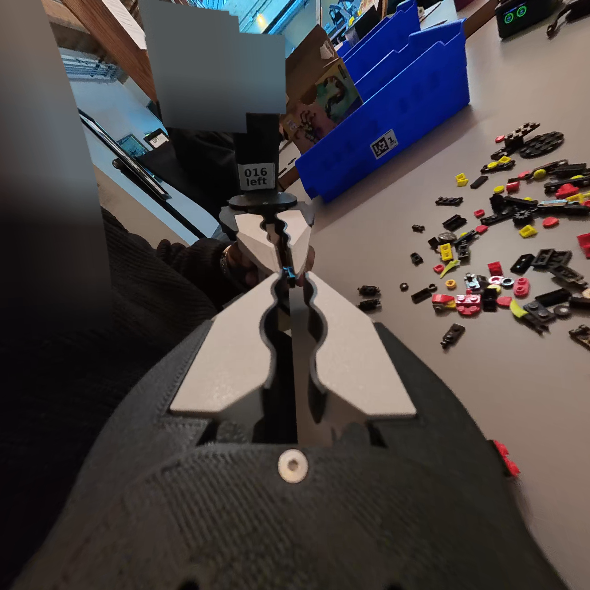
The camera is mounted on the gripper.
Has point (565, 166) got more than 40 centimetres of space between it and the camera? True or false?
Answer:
False
